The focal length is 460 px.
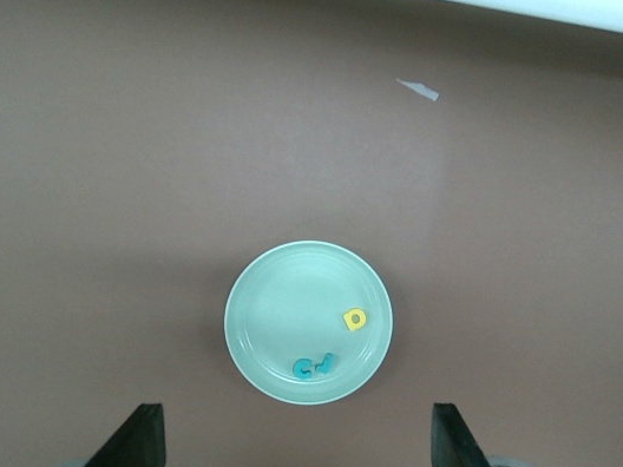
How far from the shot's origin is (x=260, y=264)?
0.54m

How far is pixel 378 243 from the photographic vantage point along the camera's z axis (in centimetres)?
56.2

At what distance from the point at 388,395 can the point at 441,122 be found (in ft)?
1.14

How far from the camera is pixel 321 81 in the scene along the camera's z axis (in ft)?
1.80

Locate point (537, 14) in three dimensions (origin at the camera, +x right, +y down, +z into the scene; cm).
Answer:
(27.5, -26.7, 54.7)

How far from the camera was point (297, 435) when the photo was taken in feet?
1.88

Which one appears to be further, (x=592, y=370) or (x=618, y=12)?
(x=592, y=370)

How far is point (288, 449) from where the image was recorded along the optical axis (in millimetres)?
574

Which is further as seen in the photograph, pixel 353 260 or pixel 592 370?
pixel 592 370

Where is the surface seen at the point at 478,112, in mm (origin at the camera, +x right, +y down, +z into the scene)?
(205, -148, 554)

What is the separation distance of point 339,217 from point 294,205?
0.06 m

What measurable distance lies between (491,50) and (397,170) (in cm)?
18.6

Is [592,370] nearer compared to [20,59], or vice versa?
[20,59]

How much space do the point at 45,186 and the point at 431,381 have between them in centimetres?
52.6

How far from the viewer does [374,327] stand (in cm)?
55.5

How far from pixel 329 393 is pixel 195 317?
0.19 m

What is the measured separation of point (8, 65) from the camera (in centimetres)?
53.7

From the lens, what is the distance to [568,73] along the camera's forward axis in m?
0.55

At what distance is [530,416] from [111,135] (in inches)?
24.86

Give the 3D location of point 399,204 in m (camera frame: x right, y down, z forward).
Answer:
(0.108, -0.035, 0.559)

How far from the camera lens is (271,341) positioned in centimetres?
55.9
